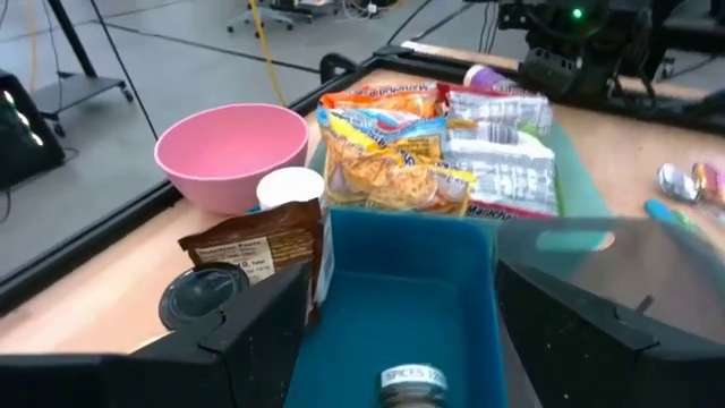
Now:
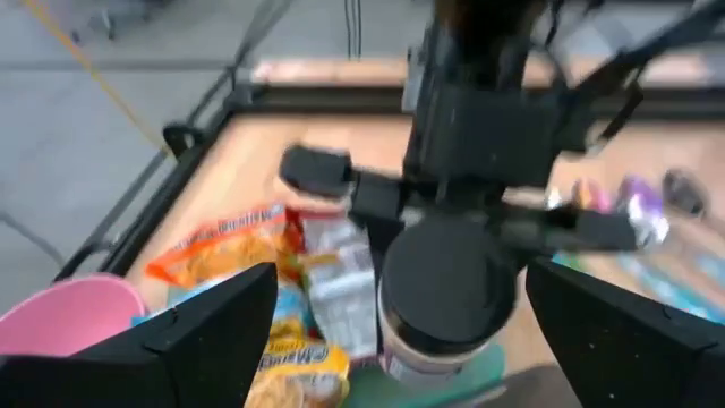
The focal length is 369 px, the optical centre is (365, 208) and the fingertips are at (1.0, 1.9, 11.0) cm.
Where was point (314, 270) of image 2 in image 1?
[453, 130]
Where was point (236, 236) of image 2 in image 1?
[394, 97]
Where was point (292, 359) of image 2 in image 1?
[433, 164]
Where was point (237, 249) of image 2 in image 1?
[391, 108]
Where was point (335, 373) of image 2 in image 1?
[467, 181]
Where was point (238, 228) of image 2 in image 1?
[397, 91]
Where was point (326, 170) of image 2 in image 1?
out of view
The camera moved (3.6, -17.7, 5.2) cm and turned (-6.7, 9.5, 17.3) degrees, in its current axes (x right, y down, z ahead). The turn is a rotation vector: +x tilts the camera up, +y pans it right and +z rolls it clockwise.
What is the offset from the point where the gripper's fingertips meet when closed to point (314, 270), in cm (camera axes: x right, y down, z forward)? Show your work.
In image 1: (453, 130)
Lens distortion: small
With the camera's turn undone = (453, 130) rotated by (6.7, -9.5, -17.3) degrees = (359, 72)
Parallax in y = 72 - 270 = -198 px
Pixels from centre = 72 - 208 = -136 px
Depth = (focal length * move down - pixels from centre * move ahead) / parallax = (369 * (-17.7) - (-136) * 5.2) / (-198) = (-6531.3 - (-707.2)) / (-198) = -5824.1 / (-198) = 29.4 cm
Right of the camera = (x - centre x) * depth / focal length = (314 - 365) * 29.4 / 369 = -4.1 cm
Down from the camera = (y - centre y) * depth / focal length = (270 - 208) * 29.4 / 369 = 4.9 cm
From the fingertips = (right, down, depth) - fingertips = (-4.1, 4.9, 29.4) - (1.0, 1.9, 11.0) = (-5.1, 3.0, 18.4) cm
Would the fingertips close on that exact spot? no
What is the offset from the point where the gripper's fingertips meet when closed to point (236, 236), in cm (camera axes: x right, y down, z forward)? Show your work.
In image 1: (394, 97)
Lens distortion: small
With the camera's turn undone = (394, 97) rotated by (6.7, -9.5, -17.3) degrees = (291, 53)
Parallax in y = 53 - 236 = -183 px
Pixels from centre = 53 - 208 = -155 px
Depth = (focal length * move down - pixels from centre * move ahead) / parallax = (369 * (-17.7) - (-155) * 5.2) / (-183) = (-6531.3 - (-806)) / (-183) = -5725.3 / (-183) = 31.3 cm
Right of the camera ≈ -11.1 cm
Down from the camera ≈ 2.4 cm
From the fingertips = (right, down, depth) - fingertips = (-11.1, 2.4, 31.3) - (1.0, 1.9, 11.0) = (-12.1, 0.5, 20.3) cm
Would the fingertips close on that exact spot? no
